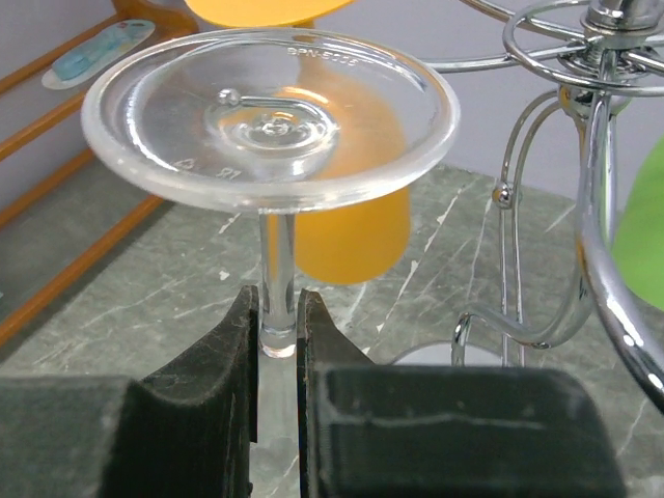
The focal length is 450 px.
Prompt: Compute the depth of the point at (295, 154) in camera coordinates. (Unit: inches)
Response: It's about 3.4 inches away.

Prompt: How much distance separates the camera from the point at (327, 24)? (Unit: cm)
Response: Maybe 51.4 centimeters.

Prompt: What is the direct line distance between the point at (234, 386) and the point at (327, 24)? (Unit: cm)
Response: Roughly 51.9 centimeters.

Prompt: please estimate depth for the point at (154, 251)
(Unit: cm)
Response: 52.4 centimeters from the camera.

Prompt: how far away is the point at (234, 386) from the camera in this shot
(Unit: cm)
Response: That's 7.7 centimeters.

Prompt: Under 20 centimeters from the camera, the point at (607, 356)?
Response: no

